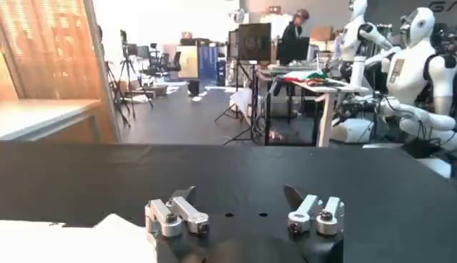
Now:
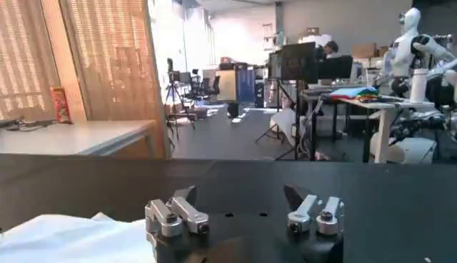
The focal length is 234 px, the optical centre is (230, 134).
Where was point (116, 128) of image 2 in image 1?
[53, 109]
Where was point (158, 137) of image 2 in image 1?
[104, 118]
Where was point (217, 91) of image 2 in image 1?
[178, 68]
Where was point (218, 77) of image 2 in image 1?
[178, 53]
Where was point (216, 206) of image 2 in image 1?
[141, 192]
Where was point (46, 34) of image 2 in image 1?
out of view
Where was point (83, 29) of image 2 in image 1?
out of view
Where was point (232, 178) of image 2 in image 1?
[165, 163]
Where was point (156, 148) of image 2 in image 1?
[101, 129]
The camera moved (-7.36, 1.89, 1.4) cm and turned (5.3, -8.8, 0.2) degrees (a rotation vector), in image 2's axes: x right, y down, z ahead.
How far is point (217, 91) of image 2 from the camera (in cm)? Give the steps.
Same point in image 1: (178, 68)
Lens distortion: small
With the camera's turn undone = (178, 68) rotated by (-5.3, 8.8, -0.2) degrees = (215, 92)
Parallax in x = 215 - 217 = -2 px, too small to triangulate
Depth ≈ 615.7 cm
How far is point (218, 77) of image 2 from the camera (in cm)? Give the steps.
Same point in image 1: (178, 53)
Lens distortion: small
With the camera's turn undone = (178, 53) rotated by (-5.3, 8.8, -0.2) degrees = (215, 78)
Parallax in x = 215 - 218 = -3 px, too small to triangulate
Depth ≈ 610.4 cm
